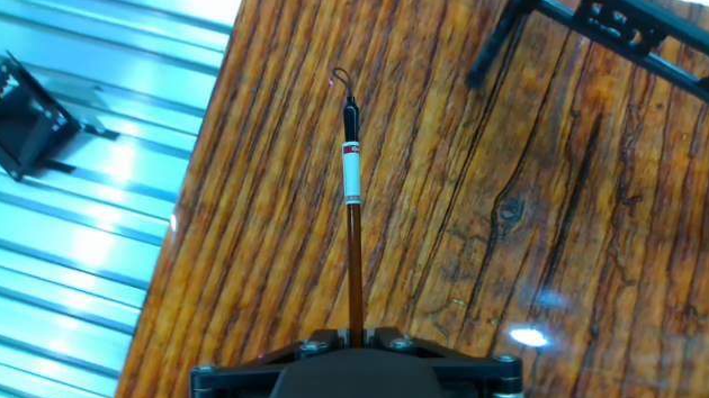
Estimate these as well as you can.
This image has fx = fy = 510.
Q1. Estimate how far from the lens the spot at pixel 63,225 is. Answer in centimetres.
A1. 46.0 centimetres

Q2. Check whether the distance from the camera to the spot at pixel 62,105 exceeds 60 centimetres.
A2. no

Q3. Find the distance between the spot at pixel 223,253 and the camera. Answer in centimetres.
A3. 45.0 centimetres

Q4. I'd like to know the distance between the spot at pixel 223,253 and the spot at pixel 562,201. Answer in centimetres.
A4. 30.0 centimetres

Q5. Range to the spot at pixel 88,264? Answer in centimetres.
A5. 45.5 centimetres

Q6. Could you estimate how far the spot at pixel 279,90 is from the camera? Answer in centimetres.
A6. 46.4 centimetres

